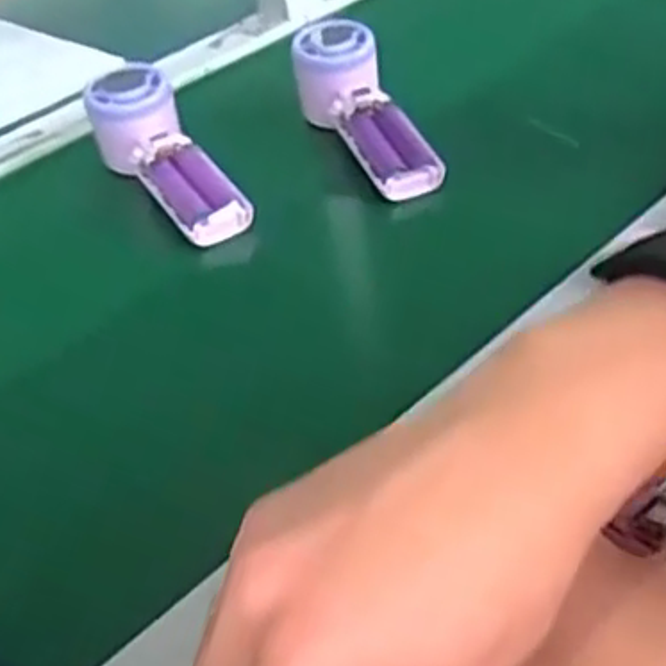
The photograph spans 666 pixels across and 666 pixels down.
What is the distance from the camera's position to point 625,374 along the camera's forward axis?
0.25 metres

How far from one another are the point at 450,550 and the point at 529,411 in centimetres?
4.0

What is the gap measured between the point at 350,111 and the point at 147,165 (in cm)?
13.3

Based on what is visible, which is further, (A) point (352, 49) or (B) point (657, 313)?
(A) point (352, 49)

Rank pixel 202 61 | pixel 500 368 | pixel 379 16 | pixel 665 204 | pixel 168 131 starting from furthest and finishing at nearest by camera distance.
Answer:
pixel 379 16, pixel 202 61, pixel 168 131, pixel 665 204, pixel 500 368

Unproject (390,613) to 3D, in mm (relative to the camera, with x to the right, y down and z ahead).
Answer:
(13, 62, 227)

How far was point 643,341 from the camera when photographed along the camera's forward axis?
0.25 m

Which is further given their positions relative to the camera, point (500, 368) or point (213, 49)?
point (213, 49)

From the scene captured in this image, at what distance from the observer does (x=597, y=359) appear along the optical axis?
25.1 cm

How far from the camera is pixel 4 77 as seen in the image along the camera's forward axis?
0.85m

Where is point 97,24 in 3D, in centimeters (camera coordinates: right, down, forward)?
(-24.7, -32.6, 112.8)

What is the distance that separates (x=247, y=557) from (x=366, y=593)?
3.1 cm

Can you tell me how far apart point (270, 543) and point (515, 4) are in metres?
0.88

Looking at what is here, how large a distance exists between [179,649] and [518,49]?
787 millimetres

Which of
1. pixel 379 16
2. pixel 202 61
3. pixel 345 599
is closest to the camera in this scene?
pixel 345 599

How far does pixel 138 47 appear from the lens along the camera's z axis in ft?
3.74

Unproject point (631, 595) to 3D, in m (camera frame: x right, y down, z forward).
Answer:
(0.085, 0.075, 0.285)

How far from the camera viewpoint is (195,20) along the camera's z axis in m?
1.15

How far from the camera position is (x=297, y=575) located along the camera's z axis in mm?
231

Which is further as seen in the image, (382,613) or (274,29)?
(274,29)

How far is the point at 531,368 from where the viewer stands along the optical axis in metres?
0.25

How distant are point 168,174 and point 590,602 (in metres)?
0.44

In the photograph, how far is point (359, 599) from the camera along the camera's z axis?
0.23 meters
